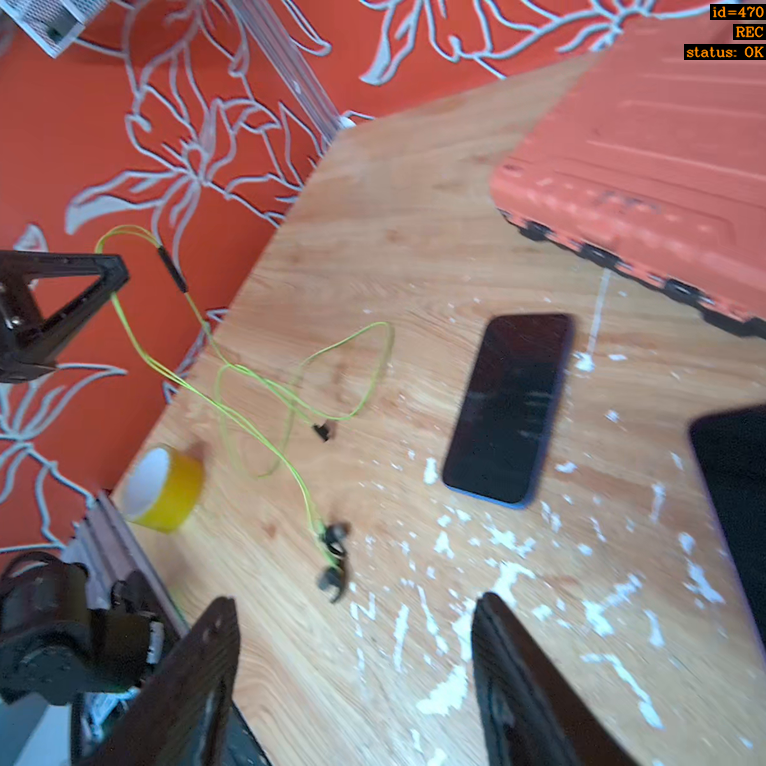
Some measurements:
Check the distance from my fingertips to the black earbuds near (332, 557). Something like 28.6 cm.
